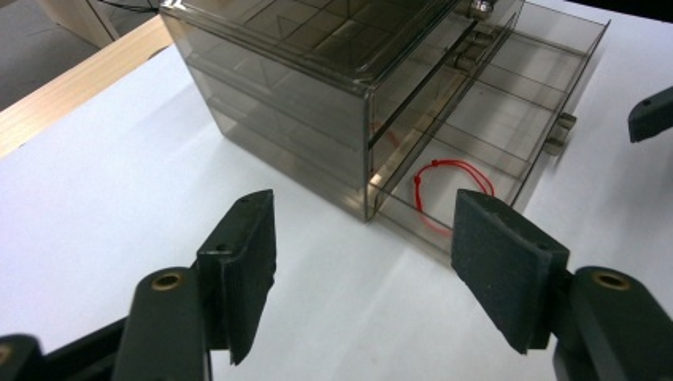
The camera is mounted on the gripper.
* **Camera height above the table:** 20 centimeters
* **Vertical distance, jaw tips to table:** 10 centimeters
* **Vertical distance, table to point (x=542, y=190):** 0 centimeters
